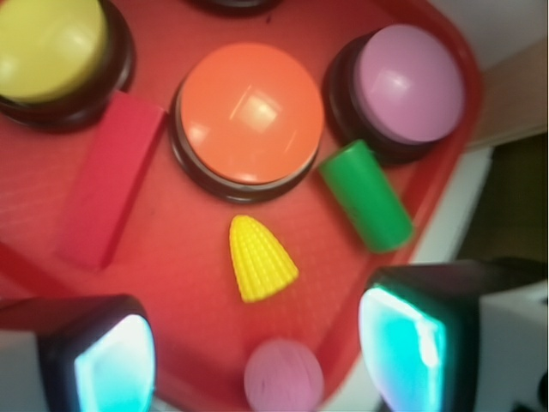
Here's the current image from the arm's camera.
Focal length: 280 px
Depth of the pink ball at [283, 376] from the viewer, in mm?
About 135 millimeters
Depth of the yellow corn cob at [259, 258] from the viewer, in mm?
About 144 millimeters
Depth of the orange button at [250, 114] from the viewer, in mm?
About 137 millimeters
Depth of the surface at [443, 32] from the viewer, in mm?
About 184 millimeters
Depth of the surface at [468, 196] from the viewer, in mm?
About 205 millimeters
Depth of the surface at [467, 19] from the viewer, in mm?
About 173 millimeters
